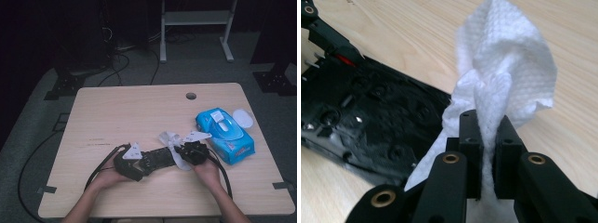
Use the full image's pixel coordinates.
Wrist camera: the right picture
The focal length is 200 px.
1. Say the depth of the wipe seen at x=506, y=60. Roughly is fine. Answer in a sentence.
Its depth is about 92 mm.
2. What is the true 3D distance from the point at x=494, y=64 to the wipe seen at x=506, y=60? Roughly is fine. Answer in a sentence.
I get 6 mm.
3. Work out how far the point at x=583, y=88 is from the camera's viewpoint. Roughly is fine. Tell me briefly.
Somewhere near 167 mm.
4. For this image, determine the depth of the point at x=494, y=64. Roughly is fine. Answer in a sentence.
The camera is 94 mm from the point at x=494, y=64.
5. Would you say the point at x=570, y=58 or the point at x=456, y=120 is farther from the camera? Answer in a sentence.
I think the point at x=570, y=58.
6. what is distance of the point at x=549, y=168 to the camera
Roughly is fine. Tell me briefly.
Maybe 61 mm.
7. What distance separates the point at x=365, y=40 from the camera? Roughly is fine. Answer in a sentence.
The camera is 216 mm from the point at x=365, y=40.
